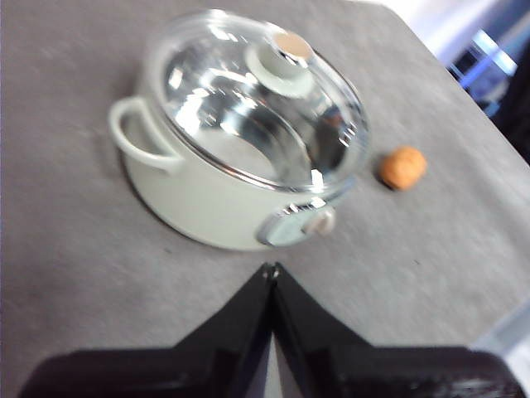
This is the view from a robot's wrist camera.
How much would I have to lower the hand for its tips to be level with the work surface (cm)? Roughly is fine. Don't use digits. twenty-five centimetres
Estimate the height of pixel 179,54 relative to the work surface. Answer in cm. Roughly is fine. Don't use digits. thirteen centimetres
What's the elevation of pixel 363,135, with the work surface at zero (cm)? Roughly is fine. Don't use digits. fourteen centimetres
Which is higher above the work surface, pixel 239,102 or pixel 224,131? pixel 239,102
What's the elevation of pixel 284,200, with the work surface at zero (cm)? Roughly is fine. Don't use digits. thirteen centimetres
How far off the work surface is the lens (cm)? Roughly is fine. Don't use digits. thirty-seven centimetres
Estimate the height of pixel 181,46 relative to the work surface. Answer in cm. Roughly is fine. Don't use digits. thirteen centimetres
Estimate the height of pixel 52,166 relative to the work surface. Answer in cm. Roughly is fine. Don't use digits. zero centimetres
